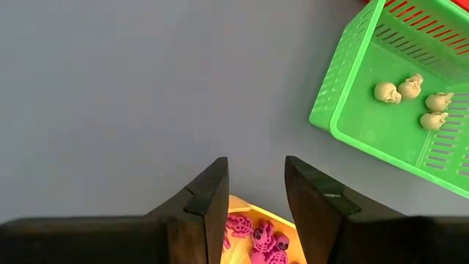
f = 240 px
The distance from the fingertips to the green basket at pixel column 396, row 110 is 179mm.
